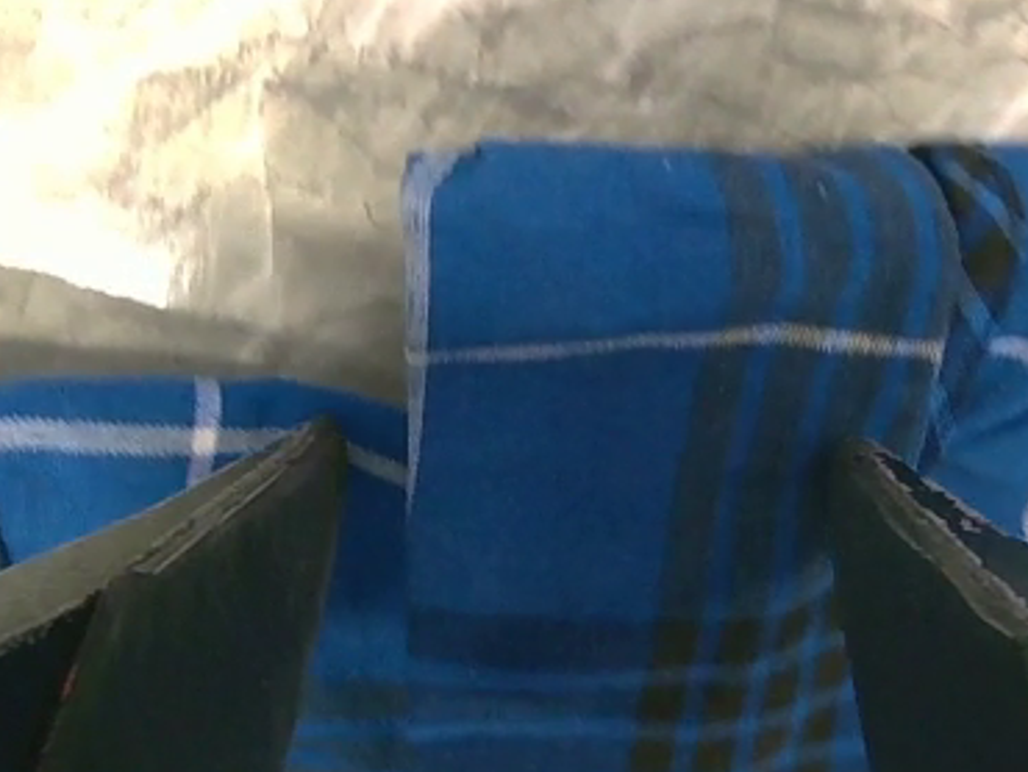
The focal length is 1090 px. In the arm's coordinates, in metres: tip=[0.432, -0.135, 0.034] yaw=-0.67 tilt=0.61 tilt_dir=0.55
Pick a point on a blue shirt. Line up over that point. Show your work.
Blue shirt: pixel (659, 487)
Spot straight below the gripper: (583, 455)
Offset right in the picture ≈ 0.008 m
Offset up in the picture ≈ -0.002 m
Picture right, in the arm's axes = (cos(yaw), sin(yaw)) = (cos(-0.67), sin(-0.67)) = (0.784, -0.621)
Picture up, in the arm's axes = (-sin(yaw), cos(yaw)) = (0.621, 0.784)
Move = offset right × picture right + offset up × picture up = 0.008 × (0.784, -0.621) + (-0.002) × (0.621, 0.784) = (0.005, -0.007) m
Goal = tip + move = (0.432, -0.135) + (0.005, -0.007) = (0.437, -0.142) m
Distance to move = √(0.005² + (-0.007)²) = 0.009 m
Lined up before moving (within 0.02 m)? 0.009 < 0.02, so yes
